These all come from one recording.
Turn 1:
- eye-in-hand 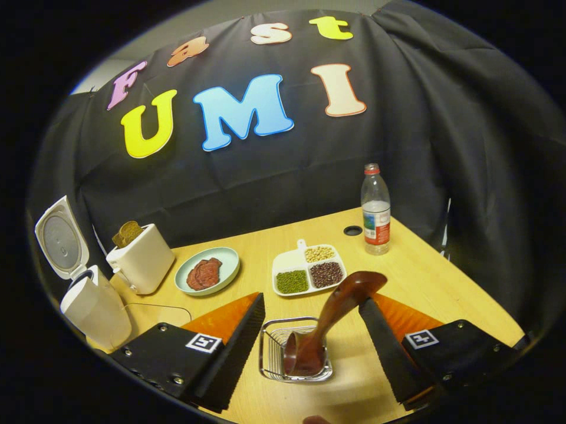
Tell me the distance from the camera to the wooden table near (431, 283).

25 cm

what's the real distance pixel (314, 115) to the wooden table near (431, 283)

70 cm

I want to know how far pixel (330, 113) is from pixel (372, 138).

20 cm

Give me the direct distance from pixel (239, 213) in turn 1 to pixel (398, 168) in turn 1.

66 cm

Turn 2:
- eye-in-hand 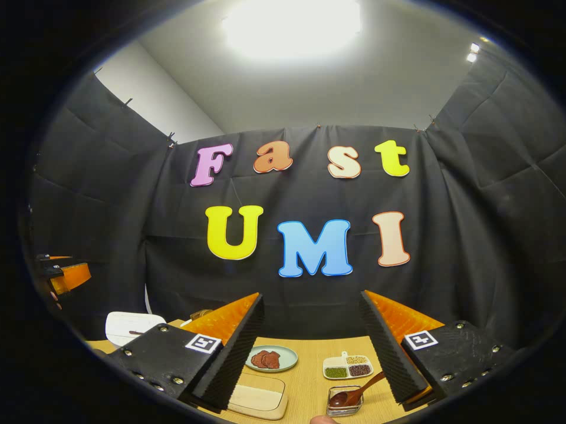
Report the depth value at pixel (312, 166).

104 cm

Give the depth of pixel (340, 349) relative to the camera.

53 cm

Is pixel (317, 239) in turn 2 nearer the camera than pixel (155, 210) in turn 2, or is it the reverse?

pixel (317, 239) in turn 2

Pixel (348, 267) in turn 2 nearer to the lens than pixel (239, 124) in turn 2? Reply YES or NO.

YES

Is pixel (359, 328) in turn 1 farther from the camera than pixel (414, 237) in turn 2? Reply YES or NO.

NO

